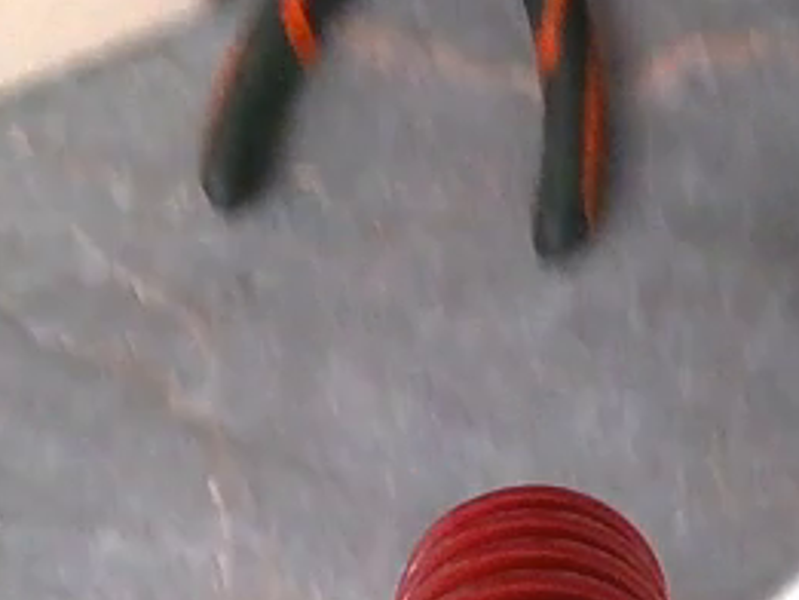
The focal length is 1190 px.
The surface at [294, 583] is 0 millimetres above the table.
